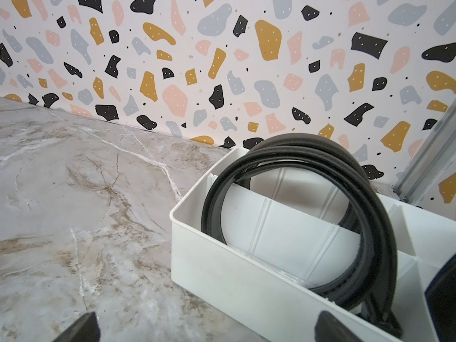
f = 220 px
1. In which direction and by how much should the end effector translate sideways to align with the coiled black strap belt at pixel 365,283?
right 5 in
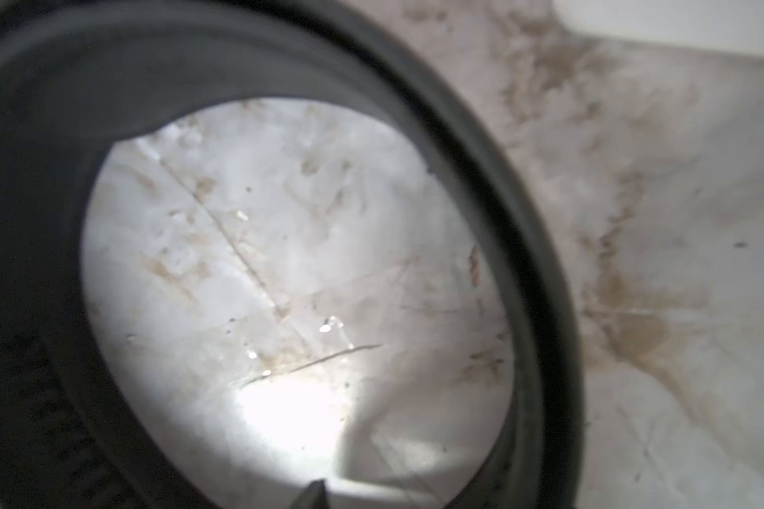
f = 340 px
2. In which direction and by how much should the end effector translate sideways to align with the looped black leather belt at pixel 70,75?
left 3 in
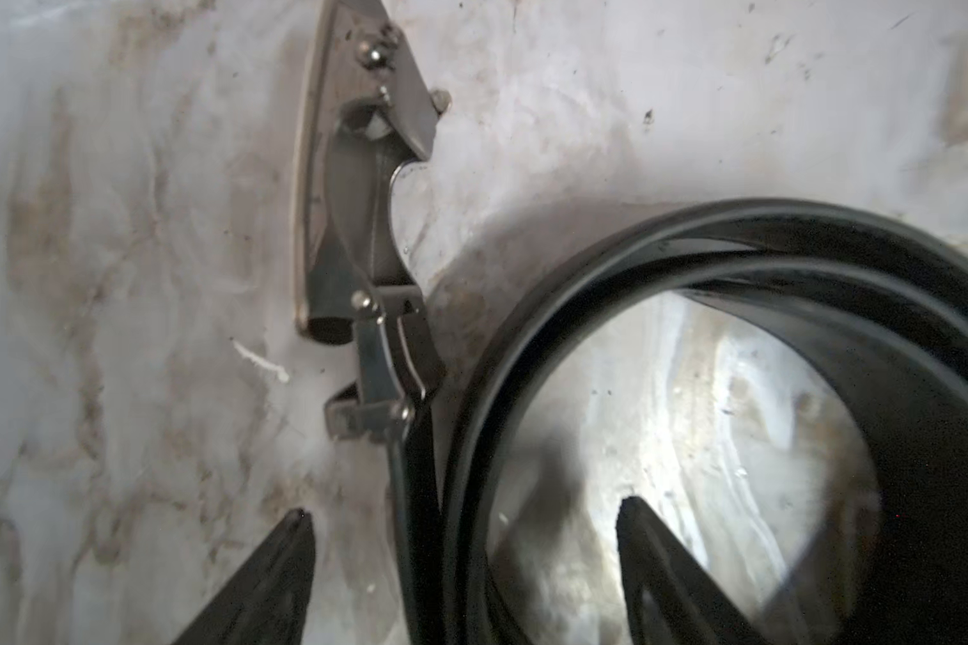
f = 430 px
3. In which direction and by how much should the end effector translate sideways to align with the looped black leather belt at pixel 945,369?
right 4 in
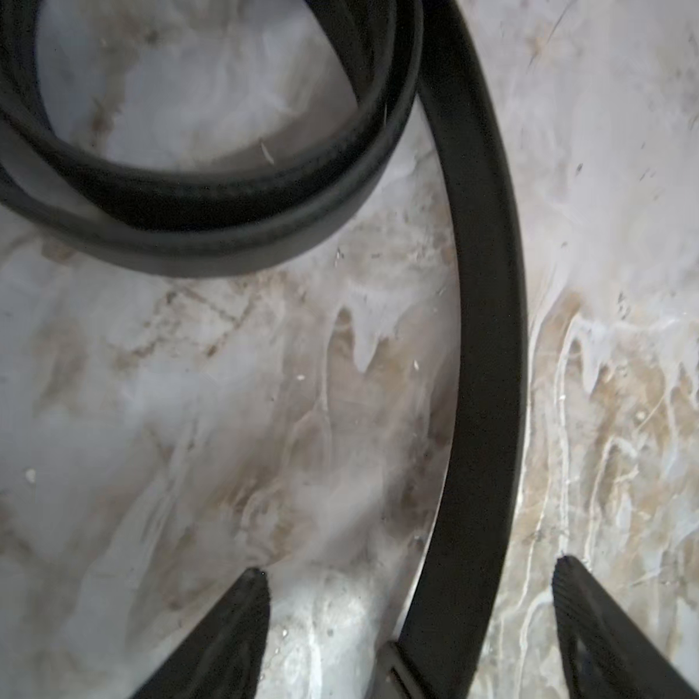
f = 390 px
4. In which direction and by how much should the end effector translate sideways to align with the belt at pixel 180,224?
left 2 in
